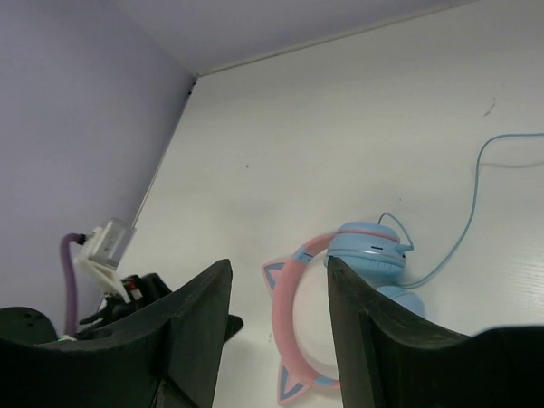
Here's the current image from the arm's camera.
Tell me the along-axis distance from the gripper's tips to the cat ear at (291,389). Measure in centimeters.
Approx. 3 centimeters.
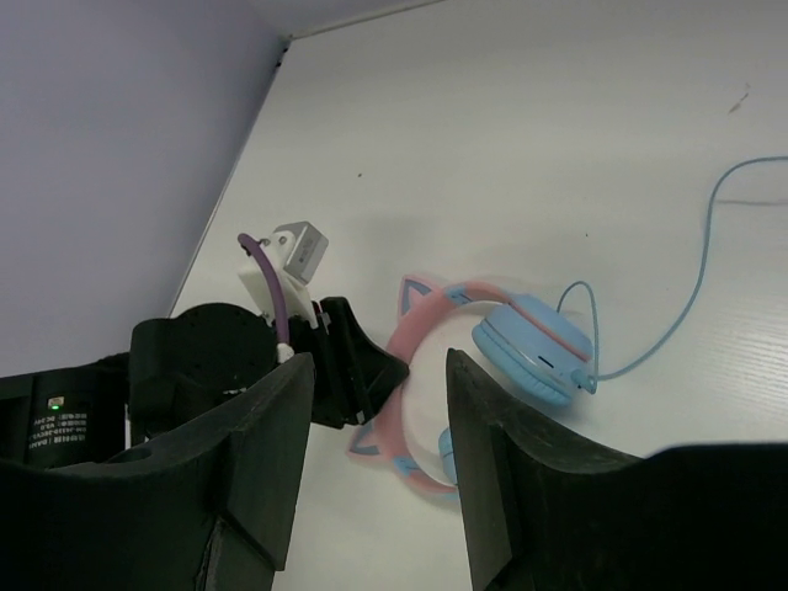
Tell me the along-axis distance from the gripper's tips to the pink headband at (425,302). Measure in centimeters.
Approx. 21 centimeters.
